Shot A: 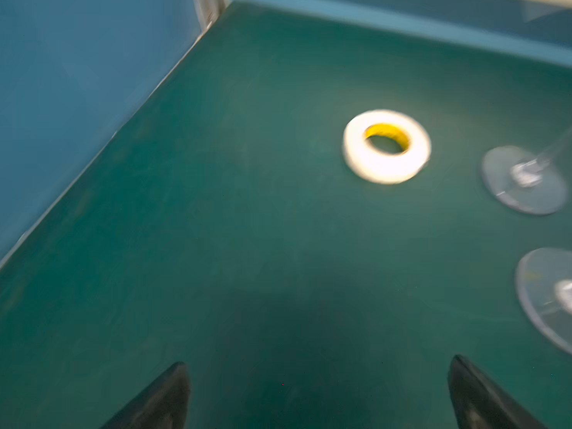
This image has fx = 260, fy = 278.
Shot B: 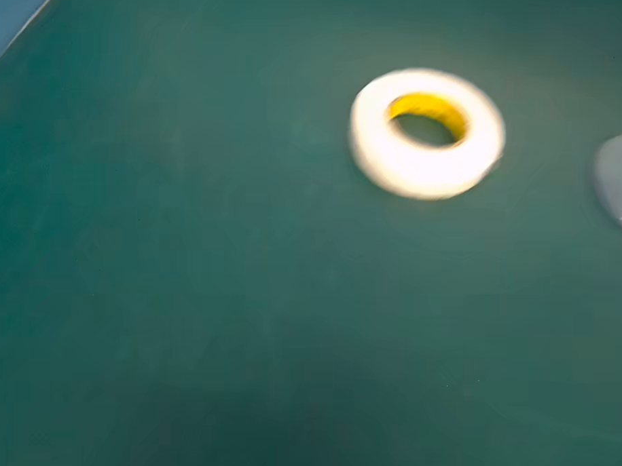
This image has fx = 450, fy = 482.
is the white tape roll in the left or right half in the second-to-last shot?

right

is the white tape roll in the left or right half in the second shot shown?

right

